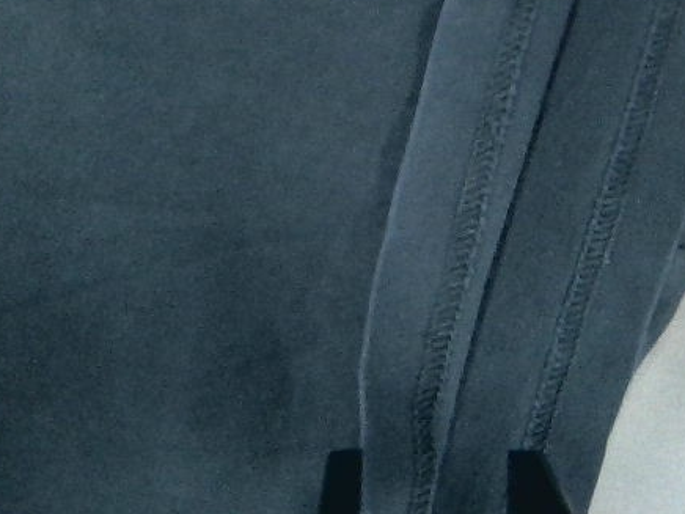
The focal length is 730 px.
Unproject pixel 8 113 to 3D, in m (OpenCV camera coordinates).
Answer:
(-0.085, -0.037, 0.188)

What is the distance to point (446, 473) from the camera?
173 millimetres

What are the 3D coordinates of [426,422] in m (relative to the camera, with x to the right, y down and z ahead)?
(0.020, 0.039, 0.174)

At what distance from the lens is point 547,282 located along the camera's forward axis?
179 mm

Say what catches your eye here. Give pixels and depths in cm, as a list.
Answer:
- stitched hem strip [508, 244]: 18.2 cm

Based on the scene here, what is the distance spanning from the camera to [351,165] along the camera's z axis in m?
0.190

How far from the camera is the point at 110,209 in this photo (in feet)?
0.613

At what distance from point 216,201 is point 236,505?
0.246 ft

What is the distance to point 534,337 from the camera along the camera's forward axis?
0.581 ft

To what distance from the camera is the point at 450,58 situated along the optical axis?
0.611 feet

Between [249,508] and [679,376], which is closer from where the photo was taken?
[249,508]

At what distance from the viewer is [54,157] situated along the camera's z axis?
187mm

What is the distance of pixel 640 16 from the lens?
0.185m

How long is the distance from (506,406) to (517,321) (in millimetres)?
21

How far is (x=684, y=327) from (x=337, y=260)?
10.3 cm

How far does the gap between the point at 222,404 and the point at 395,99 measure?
0.090 meters
